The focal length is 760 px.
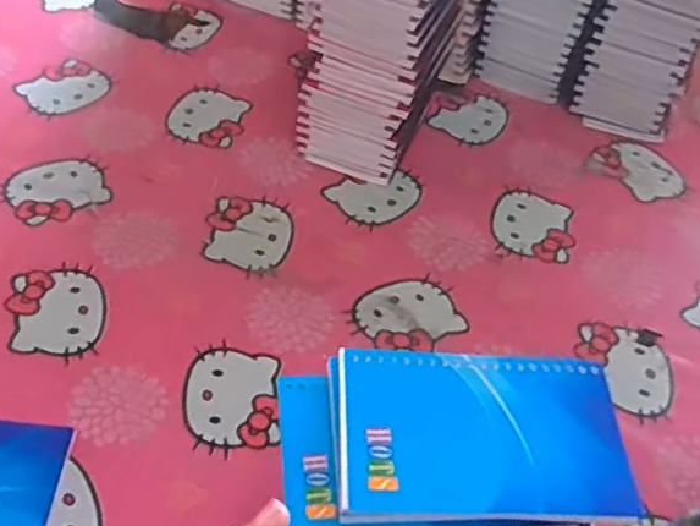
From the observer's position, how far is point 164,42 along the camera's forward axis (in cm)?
81.2

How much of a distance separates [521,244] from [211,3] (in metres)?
0.45

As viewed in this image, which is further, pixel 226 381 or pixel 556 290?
pixel 556 290

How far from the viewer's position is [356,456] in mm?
334

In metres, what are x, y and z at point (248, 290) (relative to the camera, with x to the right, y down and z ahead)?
(-0.082, 0.023, 0.604)

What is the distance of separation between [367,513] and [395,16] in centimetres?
38.9

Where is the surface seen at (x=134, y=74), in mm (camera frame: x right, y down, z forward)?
(-219, -191, 769)

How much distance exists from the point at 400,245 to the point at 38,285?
29.6cm

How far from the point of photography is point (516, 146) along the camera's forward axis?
2.484 feet

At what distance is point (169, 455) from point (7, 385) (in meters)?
0.13

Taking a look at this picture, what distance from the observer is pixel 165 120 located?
2.372ft

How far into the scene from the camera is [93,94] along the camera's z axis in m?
0.74

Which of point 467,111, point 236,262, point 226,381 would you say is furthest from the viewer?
point 467,111

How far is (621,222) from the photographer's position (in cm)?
69.7

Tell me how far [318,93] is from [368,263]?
0.15m

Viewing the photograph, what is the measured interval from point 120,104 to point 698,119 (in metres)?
0.60

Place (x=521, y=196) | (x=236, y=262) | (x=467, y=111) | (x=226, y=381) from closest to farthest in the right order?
(x=226, y=381), (x=236, y=262), (x=521, y=196), (x=467, y=111)

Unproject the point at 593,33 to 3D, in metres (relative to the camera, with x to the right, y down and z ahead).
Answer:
(0.227, -0.214, 0.729)

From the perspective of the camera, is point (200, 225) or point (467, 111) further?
point (467, 111)

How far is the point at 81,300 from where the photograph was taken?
58.0cm

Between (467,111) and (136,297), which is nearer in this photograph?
(136,297)

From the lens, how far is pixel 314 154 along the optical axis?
70.1cm

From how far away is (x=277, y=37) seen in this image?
81.1 cm
